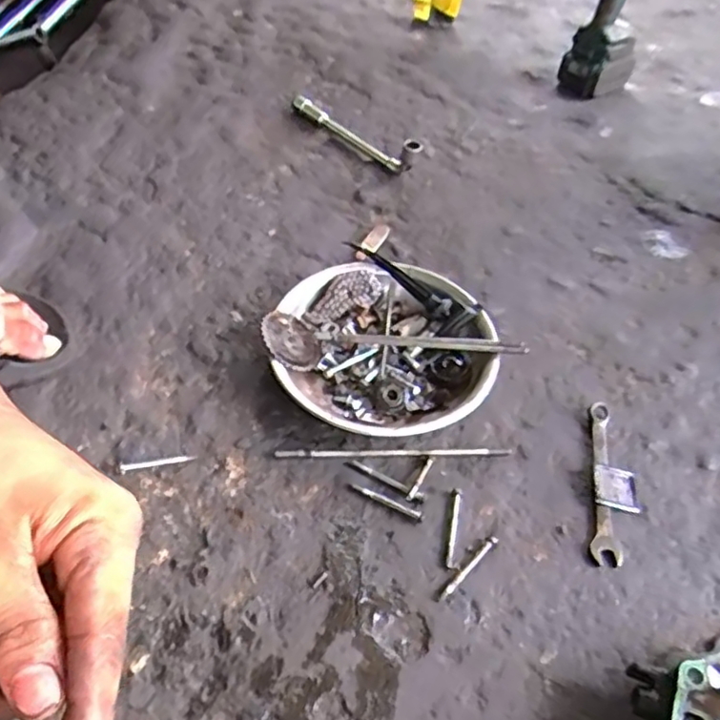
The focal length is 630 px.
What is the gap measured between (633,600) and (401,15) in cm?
106.4

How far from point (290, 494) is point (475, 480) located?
0.160 metres

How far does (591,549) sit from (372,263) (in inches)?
13.49

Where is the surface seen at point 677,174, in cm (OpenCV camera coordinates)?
(44.4, -25.8, 89.9)

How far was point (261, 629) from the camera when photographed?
43.6 centimetres

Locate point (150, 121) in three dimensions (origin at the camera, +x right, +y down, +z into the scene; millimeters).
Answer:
(-275, -311, 837)

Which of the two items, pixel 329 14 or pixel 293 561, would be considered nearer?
pixel 293 561

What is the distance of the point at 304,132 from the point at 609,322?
48.9 cm

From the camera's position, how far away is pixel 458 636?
444 mm

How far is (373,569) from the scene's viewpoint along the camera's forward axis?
1.561 ft

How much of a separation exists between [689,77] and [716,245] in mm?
484

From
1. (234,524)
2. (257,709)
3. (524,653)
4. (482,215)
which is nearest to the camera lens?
(257,709)

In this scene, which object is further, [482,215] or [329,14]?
[329,14]

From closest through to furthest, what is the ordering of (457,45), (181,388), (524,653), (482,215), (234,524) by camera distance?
(524,653) < (234,524) < (181,388) < (482,215) < (457,45)

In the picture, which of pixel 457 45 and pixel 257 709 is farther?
pixel 457 45

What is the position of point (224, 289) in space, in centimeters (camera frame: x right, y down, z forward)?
(-14.3, -7.4, 66.9)

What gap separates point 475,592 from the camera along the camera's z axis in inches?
18.38

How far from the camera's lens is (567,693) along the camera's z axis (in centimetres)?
42.8

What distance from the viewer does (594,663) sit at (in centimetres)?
44.2

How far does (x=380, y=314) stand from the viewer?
0.642 meters

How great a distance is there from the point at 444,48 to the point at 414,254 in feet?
1.849

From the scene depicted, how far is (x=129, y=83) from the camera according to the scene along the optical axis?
2.868ft

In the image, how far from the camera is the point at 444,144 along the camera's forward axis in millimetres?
873
